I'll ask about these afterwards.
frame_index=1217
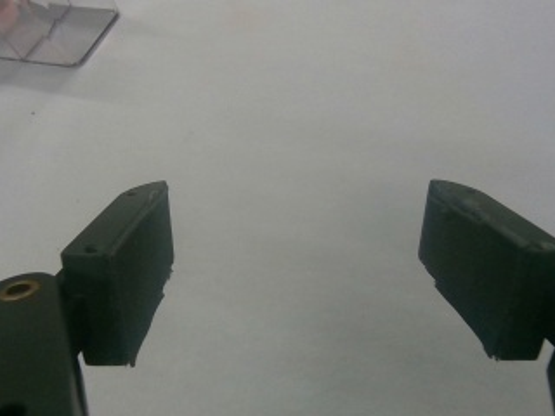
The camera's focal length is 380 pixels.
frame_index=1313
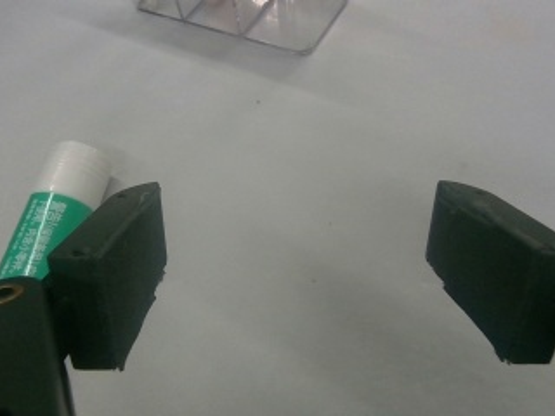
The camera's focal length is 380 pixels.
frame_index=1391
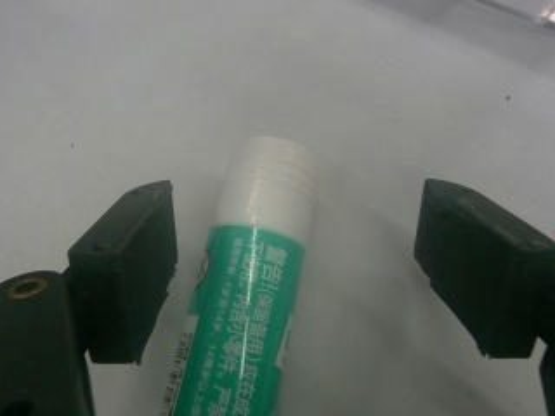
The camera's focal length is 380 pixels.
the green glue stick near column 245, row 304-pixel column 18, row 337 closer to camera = Pixel column 18, row 337
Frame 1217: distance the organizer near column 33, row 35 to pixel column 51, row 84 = 0.027 m
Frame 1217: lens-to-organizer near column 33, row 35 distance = 0.215 m
